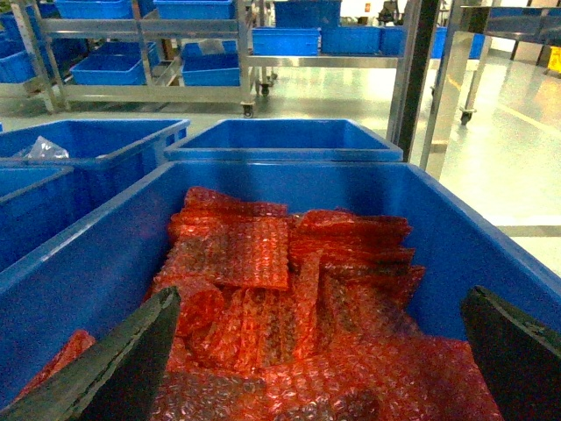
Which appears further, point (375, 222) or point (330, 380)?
point (375, 222)

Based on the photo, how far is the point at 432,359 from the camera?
236mm

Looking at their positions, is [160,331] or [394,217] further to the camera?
[394,217]

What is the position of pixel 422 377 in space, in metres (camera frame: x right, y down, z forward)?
(0.087, 0.101, 0.222)

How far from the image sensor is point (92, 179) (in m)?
0.514

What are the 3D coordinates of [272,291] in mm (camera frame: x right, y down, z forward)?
(-14, 73, 353)

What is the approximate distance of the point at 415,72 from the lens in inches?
27.69

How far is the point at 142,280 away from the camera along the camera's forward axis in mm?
364

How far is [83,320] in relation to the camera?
0.880ft

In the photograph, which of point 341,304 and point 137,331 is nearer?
point 137,331

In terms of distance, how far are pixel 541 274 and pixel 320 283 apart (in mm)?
209

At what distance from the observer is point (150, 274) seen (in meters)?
0.384

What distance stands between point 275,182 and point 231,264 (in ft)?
0.559

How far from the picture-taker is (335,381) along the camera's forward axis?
0.229 metres

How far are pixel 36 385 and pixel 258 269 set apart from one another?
19.6 centimetres

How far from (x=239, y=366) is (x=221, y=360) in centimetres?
1.4

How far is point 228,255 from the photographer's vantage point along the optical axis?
1.258ft

